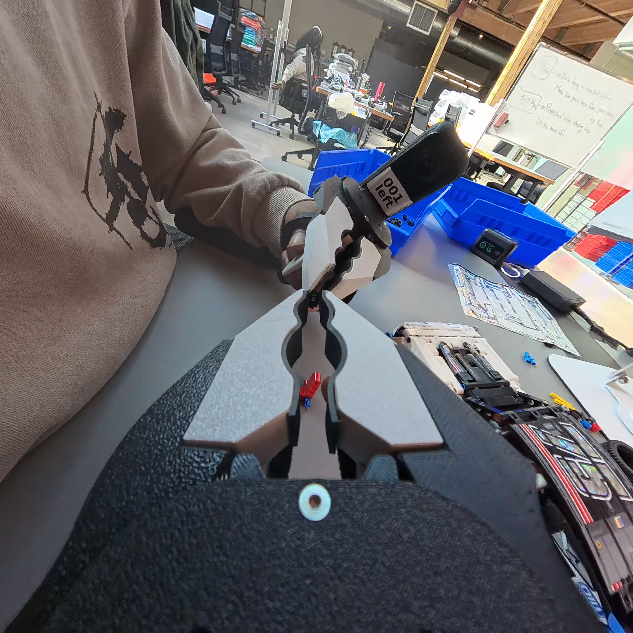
- Estimate the camera's range to pixel [207, 106]. I need it in feet.
- Approximately 1.1 feet
- Could you work out the distance between pixel [492, 164] and pixel [320, 36] (feet)?
- Approximately 7.4 feet
- How far apart, point to point, are pixel [524, 131] and pixel [207, 106] (feet)?
- Approximately 10.4 feet
- What is the distance between the camera and pixel [524, 131] (feet)?
- Approximately 7.7 feet
- In this picture, how far from the camera is pixel [320, 36] (feet)?
- Approximately 8.9 feet
- Which has the lower depth value, pixel [60, 471] or pixel [492, 164]?
- Pixel [60, 471]
- Which is further into the scene, pixel [233, 259] or pixel [569, 212]?
- Pixel [569, 212]
- What is the Euclidean distance between pixel [233, 259] and pixel [569, 212] (feet)?
- Approximately 19.7 feet
